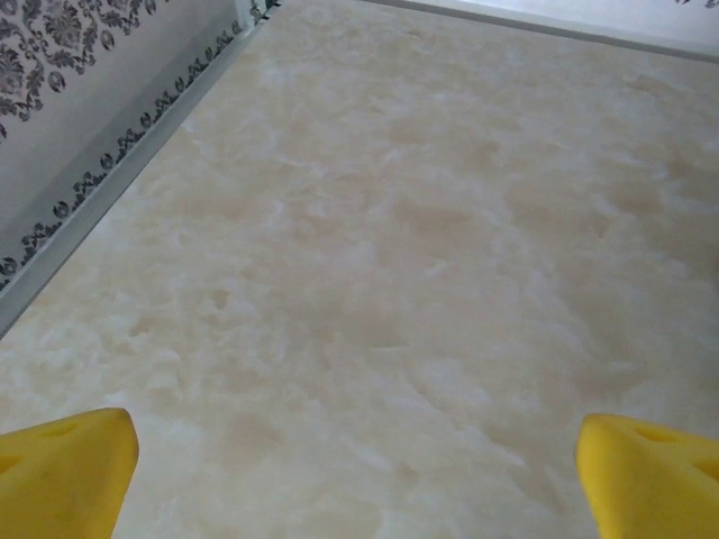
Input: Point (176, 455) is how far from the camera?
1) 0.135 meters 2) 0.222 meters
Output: 2) 0.222 meters
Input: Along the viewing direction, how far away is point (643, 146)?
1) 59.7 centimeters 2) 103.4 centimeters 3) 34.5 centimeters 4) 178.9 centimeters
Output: 3) 34.5 centimeters
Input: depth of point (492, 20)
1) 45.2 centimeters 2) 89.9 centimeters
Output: 1) 45.2 centimeters
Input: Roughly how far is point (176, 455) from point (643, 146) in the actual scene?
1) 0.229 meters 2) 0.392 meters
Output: 2) 0.392 meters
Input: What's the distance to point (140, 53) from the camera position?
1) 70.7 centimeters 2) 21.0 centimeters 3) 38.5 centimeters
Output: 3) 38.5 centimeters
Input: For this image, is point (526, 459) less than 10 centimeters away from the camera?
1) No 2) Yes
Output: 1) No
